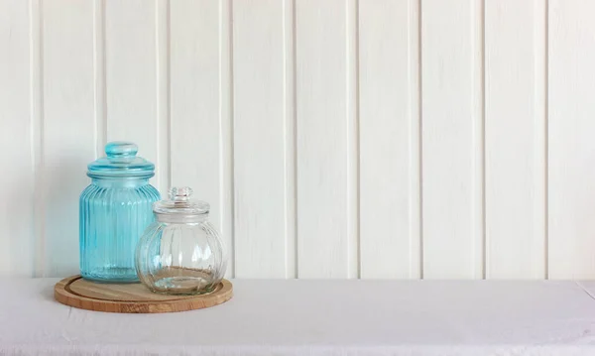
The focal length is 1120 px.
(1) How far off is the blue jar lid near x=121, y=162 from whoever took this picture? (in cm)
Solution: 179cm.
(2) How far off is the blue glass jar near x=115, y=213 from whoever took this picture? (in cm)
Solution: 180cm.
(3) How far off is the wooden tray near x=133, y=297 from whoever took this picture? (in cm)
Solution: 165cm.
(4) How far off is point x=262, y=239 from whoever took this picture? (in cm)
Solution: 190cm.
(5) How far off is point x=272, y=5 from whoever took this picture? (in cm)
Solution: 188cm.
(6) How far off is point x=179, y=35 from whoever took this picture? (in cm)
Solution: 188cm.
